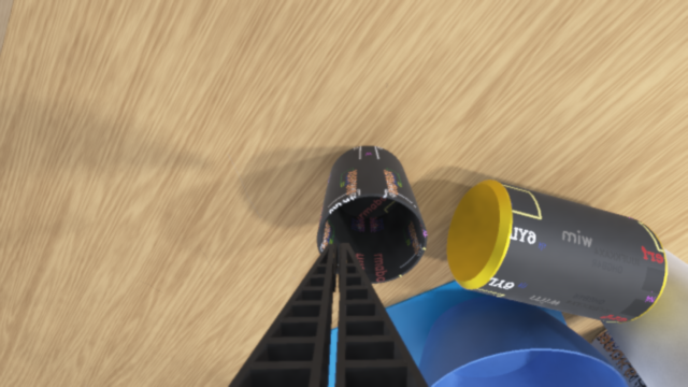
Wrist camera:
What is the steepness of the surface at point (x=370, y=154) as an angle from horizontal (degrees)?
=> Roughly 88°.
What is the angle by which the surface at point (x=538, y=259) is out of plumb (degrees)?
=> Roughly 70°.
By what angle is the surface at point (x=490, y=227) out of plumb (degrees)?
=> Roughly 0°.
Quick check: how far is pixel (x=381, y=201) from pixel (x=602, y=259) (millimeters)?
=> Roughly 138 mm.
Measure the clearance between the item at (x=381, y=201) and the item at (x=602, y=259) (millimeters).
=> Roughly 40 mm.
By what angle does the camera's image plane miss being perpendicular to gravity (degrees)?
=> Roughly 28°.
